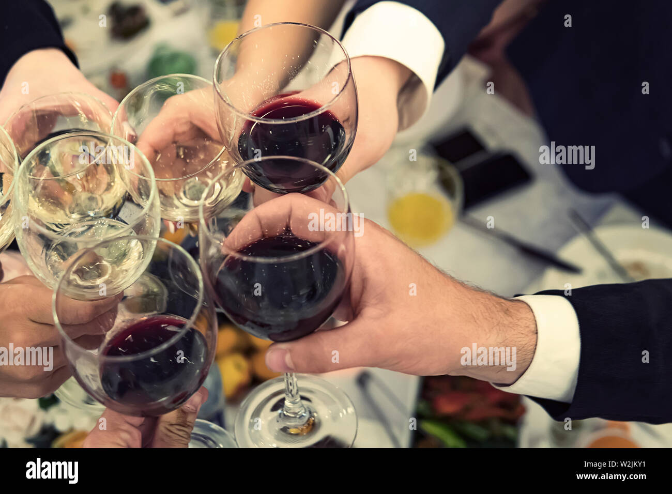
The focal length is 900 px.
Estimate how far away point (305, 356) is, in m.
0.503
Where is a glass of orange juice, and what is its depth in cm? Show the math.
Location: (423, 198)
Edge pixels: (421, 247), (425, 152)
Size in pixels = √((425 − 421)² + (247 − 152)²) = 95 px
Physical size ≈ 8.0 cm
Distance = focal length × physical size / size in pixels = 900 × 8.0 / 95 = 75.8 cm
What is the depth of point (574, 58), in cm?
81.0
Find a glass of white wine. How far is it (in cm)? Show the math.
Location: (85, 210)
Edge pixels: (78, 133), (93, 298)
Size in pixels = √((93 − 78)² + (298 − 133)²) = 166 px
Physical size ≈ 9.9 cm
Distance = focal length × physical size / size in pixels = 900 × 9.9 / 166 = 53.7 cm
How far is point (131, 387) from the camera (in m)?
0.469
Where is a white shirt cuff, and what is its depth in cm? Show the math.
Location: (551, 350)
Edge pixels: (547, 397), (556, 295)
Size in pixels = √((556 − 547)² + (397 − 295)²) = 102 px
Physical size ≈ 6.7 cm
Distance = focal length × physical size / size in pixels = 900 × 6.7 / 102 = 59.1 cm
